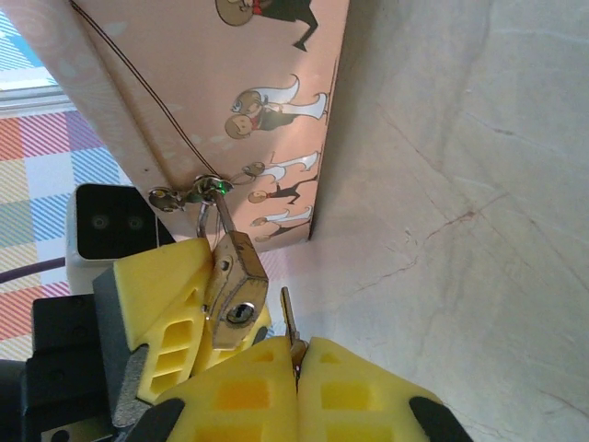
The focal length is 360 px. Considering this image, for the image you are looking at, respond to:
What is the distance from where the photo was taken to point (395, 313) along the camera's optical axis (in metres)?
0.152

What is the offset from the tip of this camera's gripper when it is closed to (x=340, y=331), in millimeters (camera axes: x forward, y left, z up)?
(144, -32, -36)

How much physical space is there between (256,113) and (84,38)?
58 millimetres

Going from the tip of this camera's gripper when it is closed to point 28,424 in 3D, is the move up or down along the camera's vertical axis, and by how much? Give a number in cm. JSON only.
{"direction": "down", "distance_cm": 4.2}

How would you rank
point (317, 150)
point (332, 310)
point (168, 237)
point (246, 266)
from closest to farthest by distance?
point (246, 266)
point (317, 150)
point (168, 237)
point (332, 310)

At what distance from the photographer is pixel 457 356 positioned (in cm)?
11.3

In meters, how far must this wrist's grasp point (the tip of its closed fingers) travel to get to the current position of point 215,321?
0.030

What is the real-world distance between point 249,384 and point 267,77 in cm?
9.3

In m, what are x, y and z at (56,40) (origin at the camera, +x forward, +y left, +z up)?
(0.090, 0.059, 0.045)

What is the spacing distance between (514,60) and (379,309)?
119mm

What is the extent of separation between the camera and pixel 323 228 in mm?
233

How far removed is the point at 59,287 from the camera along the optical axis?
0.701 meters

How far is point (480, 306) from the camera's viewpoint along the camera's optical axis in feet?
0.320

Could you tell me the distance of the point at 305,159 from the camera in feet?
0.551

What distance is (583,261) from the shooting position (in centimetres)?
6.7

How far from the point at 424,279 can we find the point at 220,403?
8.2cm

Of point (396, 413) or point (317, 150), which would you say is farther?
point (317, 150)

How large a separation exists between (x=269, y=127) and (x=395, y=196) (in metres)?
0.055

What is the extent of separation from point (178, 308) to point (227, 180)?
0.064 meters

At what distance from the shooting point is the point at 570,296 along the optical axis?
0.233 feet

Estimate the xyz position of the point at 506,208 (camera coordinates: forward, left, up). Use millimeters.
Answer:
(83, -50, 3)

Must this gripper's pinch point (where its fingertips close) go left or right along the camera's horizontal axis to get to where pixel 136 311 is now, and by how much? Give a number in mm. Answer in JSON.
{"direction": "left", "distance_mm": 52}

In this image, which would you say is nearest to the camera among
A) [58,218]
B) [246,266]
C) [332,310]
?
[246,266]

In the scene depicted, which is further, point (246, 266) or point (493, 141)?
point (246, 266)

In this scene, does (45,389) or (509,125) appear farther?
(45,389)

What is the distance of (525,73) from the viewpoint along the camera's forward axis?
0.071 m

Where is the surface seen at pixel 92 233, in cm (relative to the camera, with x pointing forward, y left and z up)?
(18.6, 10.3, -0.6)
